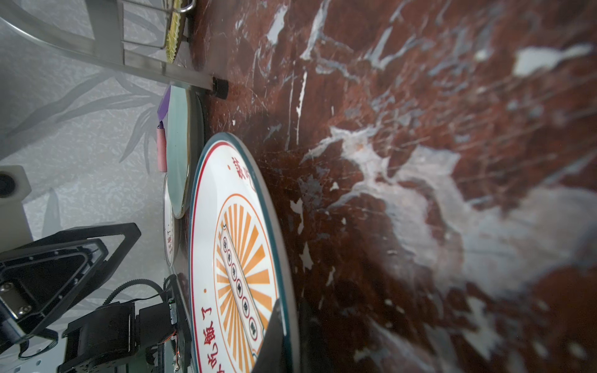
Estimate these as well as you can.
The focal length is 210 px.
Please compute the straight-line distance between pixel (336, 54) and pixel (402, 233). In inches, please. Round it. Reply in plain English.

Pixel (402, 233) lies at a distance from pixel (336, 54) of about 3 inches.

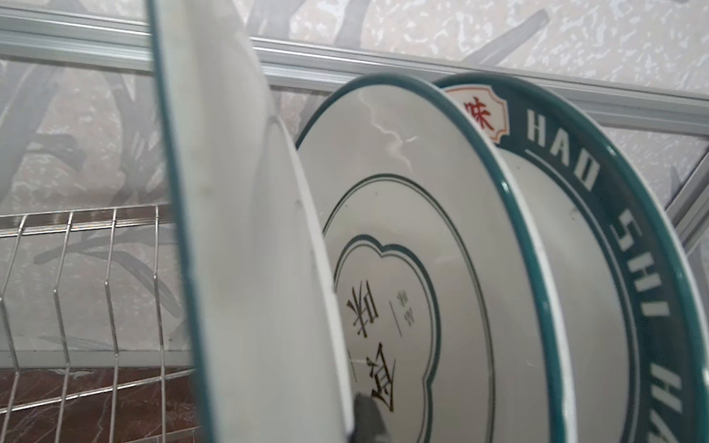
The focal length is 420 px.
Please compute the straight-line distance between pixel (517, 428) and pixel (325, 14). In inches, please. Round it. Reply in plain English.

Pixel (325, 14) lies at a distance from pixel (517, 428) of about 13 inches.

